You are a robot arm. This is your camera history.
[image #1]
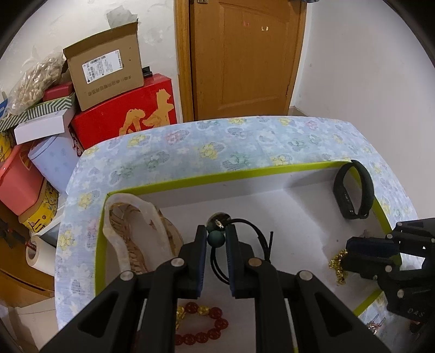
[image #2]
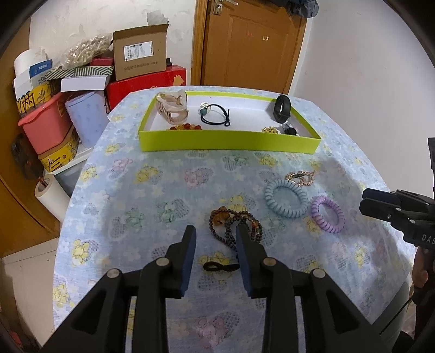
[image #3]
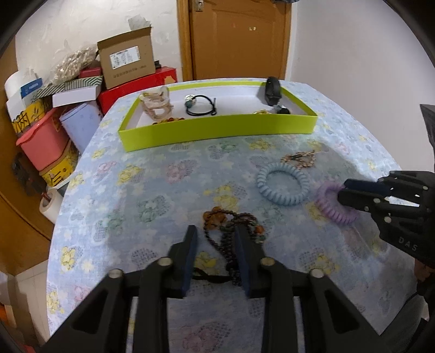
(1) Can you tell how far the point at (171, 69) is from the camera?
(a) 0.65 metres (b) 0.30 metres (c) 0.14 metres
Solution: a
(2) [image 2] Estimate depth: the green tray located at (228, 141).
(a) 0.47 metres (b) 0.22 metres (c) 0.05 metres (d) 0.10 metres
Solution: b
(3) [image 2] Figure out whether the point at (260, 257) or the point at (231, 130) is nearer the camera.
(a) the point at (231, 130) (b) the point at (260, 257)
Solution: b
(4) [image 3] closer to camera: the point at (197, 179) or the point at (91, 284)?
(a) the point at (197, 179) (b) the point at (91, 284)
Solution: b
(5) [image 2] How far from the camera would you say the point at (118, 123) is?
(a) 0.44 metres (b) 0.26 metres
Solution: b
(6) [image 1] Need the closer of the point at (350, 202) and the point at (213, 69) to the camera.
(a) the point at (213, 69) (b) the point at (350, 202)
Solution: b
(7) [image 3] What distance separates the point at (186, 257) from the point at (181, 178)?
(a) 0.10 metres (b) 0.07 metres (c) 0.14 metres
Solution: a
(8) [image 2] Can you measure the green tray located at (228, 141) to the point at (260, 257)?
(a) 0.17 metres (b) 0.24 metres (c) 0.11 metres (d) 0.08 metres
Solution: a
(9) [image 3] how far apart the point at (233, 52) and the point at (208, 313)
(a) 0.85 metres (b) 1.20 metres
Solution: b
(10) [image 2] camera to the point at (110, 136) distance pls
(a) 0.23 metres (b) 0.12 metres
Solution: a
